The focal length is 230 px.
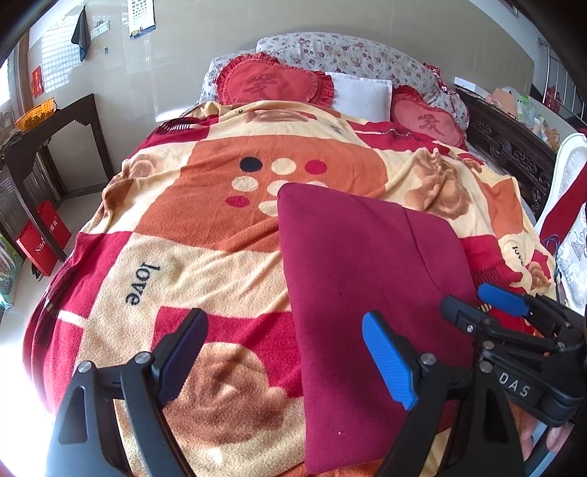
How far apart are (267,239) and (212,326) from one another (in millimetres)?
118

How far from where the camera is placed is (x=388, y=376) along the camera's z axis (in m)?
0.076

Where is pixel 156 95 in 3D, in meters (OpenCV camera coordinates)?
(-0.781, -0.951, 0.970)

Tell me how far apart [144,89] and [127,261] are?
1.403 m

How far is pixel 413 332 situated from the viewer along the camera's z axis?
14.1 centimetres

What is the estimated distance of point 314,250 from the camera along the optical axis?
184 mm

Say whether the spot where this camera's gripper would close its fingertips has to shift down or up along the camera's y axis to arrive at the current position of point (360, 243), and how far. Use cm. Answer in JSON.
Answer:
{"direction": "up", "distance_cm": 4.1}

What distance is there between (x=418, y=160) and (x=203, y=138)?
0.418 metres

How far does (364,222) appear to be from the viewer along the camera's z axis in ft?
0.669

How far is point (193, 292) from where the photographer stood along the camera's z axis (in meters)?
0.213

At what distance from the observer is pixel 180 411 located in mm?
138

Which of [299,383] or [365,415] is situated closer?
[365,415]

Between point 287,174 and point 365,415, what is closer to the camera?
point 365,415

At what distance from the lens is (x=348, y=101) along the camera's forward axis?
0.660 metres

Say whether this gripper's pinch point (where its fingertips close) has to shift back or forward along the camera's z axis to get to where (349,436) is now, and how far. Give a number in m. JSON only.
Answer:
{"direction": "back", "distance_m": 0.030}

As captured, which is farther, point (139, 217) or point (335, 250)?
point (139, 217)

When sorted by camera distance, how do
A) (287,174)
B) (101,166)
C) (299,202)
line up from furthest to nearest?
(101,166) > (287,174) > (299,202)

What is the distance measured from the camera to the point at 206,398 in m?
0.150

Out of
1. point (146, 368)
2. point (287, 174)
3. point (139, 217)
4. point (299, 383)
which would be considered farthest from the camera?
point (287, 174)

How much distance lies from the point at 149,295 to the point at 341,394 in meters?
0.200

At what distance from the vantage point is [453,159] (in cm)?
39.3

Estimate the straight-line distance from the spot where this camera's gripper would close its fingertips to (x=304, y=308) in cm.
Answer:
3.1

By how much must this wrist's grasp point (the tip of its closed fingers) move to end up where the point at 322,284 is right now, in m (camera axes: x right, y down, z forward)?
(0.029, -0.010, 0.033)

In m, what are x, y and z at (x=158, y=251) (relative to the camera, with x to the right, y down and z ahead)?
(-0.147, 0.000, 0.236)

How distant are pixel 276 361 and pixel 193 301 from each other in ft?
0.324

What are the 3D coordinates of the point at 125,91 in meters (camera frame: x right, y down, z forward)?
(-1.014, -1.022, 0.887)
